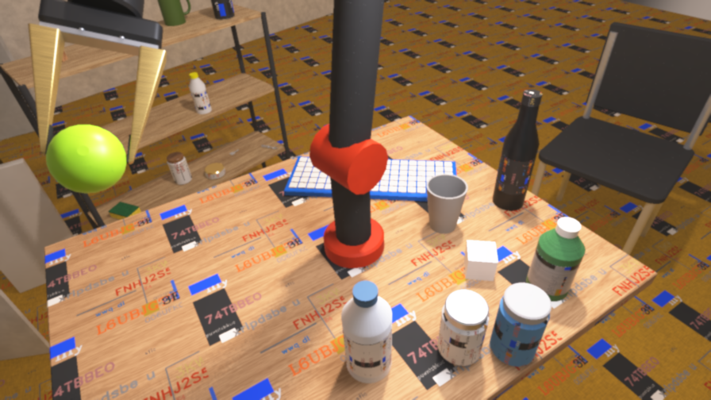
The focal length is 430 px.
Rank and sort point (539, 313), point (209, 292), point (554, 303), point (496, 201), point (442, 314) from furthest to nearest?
point (496, 201) > point (209, 292) > point (554, 303) > point (442, 314) > point (539, 313)

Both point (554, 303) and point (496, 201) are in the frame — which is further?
point (496, 201)

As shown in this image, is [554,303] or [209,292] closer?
[554,303]

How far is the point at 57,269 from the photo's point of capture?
76.5 cm

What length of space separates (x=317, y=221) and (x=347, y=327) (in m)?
0.344

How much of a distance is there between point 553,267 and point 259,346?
1.457 feet

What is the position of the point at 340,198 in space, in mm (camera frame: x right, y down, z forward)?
(-23, -3, 665)

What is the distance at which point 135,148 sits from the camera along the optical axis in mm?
414

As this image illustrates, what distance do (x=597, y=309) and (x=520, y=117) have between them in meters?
0.328

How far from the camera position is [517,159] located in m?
0.756

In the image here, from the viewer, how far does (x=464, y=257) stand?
73.2 cm

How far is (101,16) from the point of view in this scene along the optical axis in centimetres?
41.4

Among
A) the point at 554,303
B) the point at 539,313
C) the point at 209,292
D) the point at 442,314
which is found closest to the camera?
the point at 539,313

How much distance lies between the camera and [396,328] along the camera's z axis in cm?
63.9

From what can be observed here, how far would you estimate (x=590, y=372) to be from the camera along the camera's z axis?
4.724ft

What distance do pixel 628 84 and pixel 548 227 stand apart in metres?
1.233

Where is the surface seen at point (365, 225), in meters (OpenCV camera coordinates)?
(0.016, 0.041, 0.708)

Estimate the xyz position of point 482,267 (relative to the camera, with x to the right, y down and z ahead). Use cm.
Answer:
(20.2, 10.8, 68.3)

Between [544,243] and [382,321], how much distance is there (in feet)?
0.920

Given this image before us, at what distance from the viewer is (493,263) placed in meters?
0.673

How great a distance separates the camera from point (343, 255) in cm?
71.5

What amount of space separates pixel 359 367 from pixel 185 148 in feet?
8.029

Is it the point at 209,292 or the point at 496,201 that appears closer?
the point at 209,292
